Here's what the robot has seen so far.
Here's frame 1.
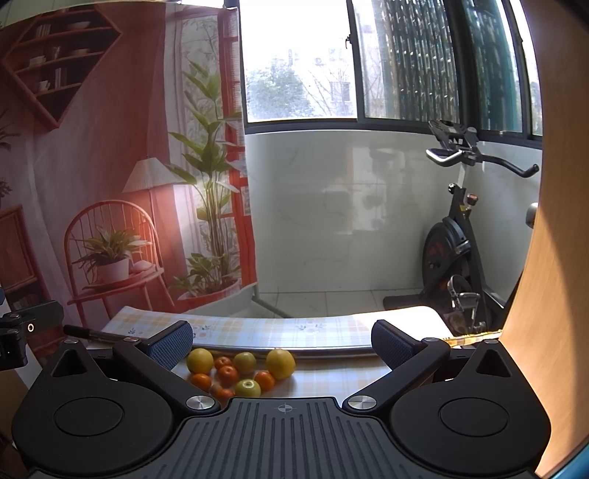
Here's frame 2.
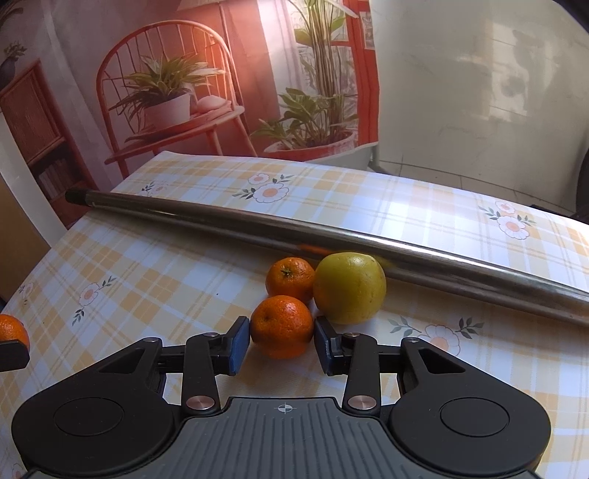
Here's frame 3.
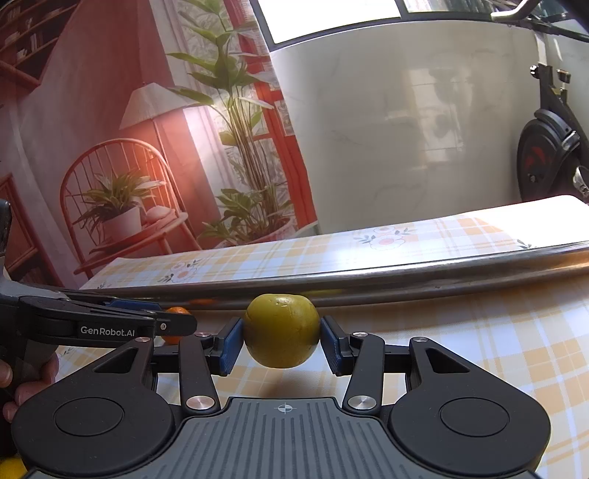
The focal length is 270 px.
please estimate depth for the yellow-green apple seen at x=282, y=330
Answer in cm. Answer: 12.6cm
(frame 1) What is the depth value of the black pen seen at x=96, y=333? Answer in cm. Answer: 60.0cm
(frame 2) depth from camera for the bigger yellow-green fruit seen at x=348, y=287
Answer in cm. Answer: 15.0cm
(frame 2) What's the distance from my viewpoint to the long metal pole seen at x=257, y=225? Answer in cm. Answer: 22.6cm
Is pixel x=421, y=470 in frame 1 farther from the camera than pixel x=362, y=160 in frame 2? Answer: No
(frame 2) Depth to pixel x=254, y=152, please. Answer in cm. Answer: 86.2cm
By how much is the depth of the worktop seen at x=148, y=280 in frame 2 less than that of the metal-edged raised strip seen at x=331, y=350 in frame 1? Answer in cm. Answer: 29.9cm
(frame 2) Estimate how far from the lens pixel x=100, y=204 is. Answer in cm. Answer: 35.0cm
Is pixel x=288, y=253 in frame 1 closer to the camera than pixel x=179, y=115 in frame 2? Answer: No
